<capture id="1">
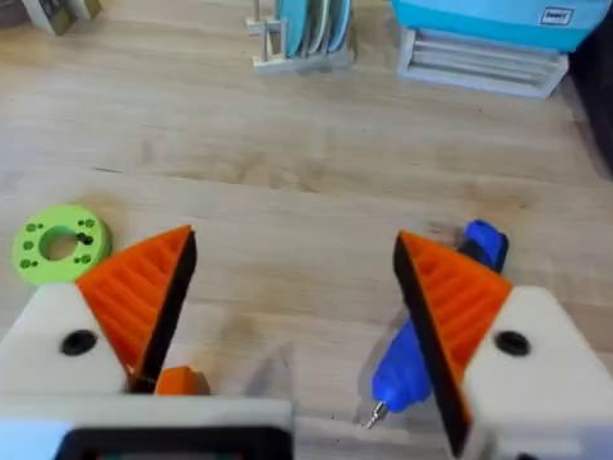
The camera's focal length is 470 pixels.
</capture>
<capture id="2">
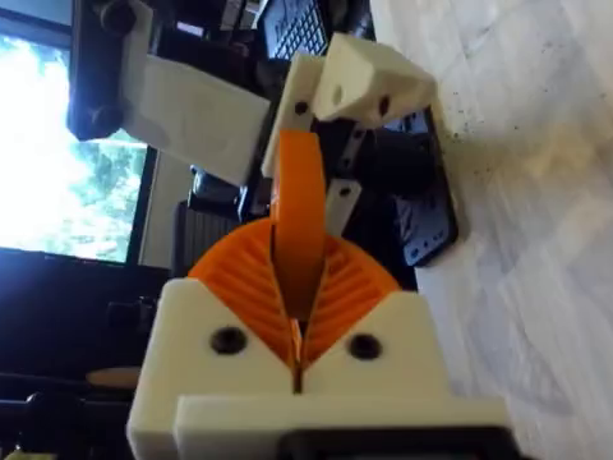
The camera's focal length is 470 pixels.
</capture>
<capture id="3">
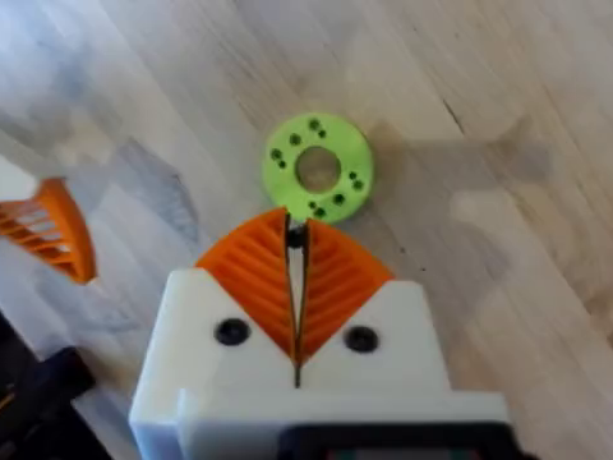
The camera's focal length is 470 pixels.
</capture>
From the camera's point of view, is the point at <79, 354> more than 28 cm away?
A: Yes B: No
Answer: A
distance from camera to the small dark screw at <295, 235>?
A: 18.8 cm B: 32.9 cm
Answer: A
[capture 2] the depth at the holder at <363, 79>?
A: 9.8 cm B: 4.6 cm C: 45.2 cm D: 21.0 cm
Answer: D
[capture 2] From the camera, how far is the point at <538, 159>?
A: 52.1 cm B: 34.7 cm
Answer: B
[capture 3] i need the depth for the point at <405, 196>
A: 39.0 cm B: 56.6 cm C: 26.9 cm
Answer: A
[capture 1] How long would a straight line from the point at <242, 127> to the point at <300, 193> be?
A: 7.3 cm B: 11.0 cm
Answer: B
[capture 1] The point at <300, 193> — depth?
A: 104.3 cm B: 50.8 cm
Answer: B
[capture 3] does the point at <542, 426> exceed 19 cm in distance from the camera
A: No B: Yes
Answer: B
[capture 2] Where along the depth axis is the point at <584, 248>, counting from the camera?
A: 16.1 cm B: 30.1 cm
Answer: B
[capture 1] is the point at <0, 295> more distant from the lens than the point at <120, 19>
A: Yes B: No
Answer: B
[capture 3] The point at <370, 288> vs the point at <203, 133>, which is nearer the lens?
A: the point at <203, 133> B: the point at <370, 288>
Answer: B
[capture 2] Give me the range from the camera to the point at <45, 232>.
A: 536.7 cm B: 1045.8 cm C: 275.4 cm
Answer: C
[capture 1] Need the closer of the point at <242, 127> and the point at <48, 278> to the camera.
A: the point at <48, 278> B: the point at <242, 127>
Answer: A
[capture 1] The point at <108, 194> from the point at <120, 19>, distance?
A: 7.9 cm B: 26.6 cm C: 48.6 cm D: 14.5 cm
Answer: B
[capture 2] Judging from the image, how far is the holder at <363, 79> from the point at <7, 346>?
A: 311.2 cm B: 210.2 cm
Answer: B
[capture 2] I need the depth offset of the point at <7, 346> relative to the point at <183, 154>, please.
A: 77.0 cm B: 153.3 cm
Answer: B
